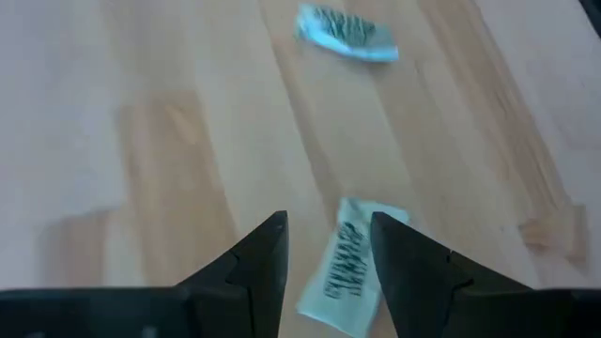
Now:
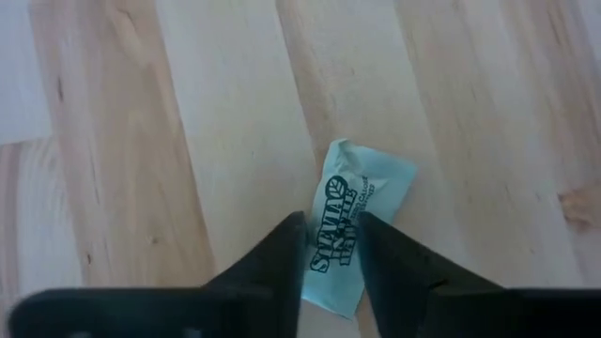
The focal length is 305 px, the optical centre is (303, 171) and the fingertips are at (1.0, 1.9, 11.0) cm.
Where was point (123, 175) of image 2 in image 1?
[180, 229]
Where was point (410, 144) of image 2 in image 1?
[400, 199]
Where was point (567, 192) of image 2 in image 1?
[525, 223]
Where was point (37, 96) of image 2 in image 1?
[116, 174]
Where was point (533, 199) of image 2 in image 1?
[498, 231]
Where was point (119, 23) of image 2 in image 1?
[175, 117]
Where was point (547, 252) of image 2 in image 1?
[514, 271]
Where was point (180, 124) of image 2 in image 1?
[222, 188]
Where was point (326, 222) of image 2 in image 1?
[338, 257]
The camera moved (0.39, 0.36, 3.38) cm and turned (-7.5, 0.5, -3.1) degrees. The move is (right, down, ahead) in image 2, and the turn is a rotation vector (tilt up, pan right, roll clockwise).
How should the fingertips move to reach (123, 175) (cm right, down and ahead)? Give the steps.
Match in image 1: (180, 229)
Lens distortion: small
Without the rotation = (180, 229) rotated by (7.5, -0.5, 3.1) degrees = (177, 182)
Parallax in x = 177 − 123 = 54 px
Pixels from centre = 177 − 303 = -126 px
Depth = (focal length × move right − pixels from centre × move ahead) / parallax = (305 × 0.39 − (-126) × 3.38) / 54 = (118.95 − (-425.88)) / 54 = 544.83 / 54 = 10.1 cm
Right of the camera = (x − centre x) × depth / focal length = (123 − 303) × 10.1 / 305 = -6.0 cm
Down from the camera = (y − centre y) × depth / focal length = (175 − 171) × 10.1 / 305 = 0.1 cm
From the fingertips = (right, down, depth) − fingertips = (-6.0, 0.1, 10.1) − (1.0, 1.9, 11.0) = (-7.0, -1.8, -0.9) cm
Would the fingertips close on that exact spot? no
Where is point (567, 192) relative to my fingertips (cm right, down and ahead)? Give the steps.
Match in image 1: (525, 223)
Lens distortion: small
Without the rotation = (525, 223) rotated by (7.5, -0.5, 3.1) degrees = (515, 194)
Parallax in x = 515 − 567 = -52 px
Pixels from centre = 515 − 303 = 212 px
Depth = (focal length × move right − pixels from centre × move ahead) / parallax = (305 × 0.39 − 212 × 3.38) / (-52) = (118.95 − 716.56) / (-52) = -597.61 / (-52) = 11.5 cm
Right of the camera = (x − centre x) × depth / focal length = (567 − 303) × 11.5 / 305 = 10.0 cm
Down from the camera = (y − centre y) × depth / focal length = (192 − 171) × 11.5 / 305 = 0.8 cm
From the fingertips = (right, down, depth) − fingertips = (10.0, 0.8, 11.5) − (1.0, 1.9, 11.0) = (9.0, -1.1, 0.5) cm
Would the fingertips close on that exact spot? no
